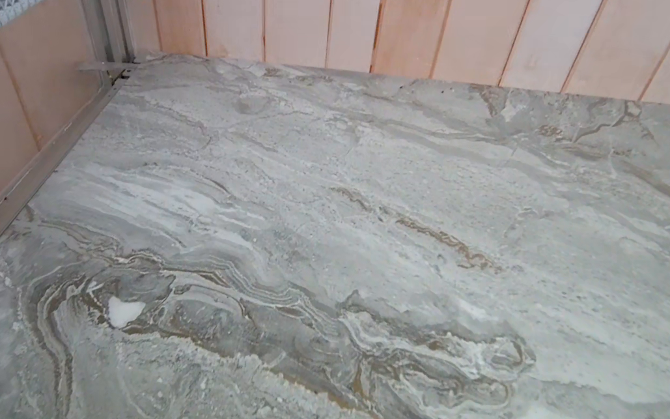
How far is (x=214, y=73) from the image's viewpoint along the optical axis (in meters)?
0.435

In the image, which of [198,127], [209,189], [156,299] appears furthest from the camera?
[198,127]

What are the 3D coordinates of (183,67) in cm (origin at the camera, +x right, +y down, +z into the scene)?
(-15.9, -13.7, 43.8)

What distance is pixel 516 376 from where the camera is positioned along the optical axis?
243 millimetres

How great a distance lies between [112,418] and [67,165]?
0.651ft

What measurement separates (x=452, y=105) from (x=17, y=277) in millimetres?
378

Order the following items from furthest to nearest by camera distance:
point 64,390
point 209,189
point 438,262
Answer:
1. point 209,189
2. point 438,262
3. point 64,390

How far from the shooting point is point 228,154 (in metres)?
0.348

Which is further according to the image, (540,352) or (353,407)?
(540,352)

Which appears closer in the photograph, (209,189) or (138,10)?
(209,189)

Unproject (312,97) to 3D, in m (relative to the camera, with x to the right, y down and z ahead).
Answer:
(-0.024, -0.100, 0.420)

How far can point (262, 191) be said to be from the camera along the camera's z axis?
0.321 m

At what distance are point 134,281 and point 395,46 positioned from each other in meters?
0.353

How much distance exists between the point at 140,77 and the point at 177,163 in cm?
14.1

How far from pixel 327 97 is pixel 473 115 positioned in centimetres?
13.6

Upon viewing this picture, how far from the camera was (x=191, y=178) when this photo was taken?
1.053 ft

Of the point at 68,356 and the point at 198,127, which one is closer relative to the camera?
the point at 68,356

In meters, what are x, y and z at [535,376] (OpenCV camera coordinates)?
(0.103, 0.082, 0.244)

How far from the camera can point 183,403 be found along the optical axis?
208 millimetres

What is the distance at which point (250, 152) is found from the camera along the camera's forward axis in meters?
0.350

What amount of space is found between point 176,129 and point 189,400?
0.740 ft

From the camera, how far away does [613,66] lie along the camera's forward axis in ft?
1.574

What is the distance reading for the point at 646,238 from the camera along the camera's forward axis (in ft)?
1.082
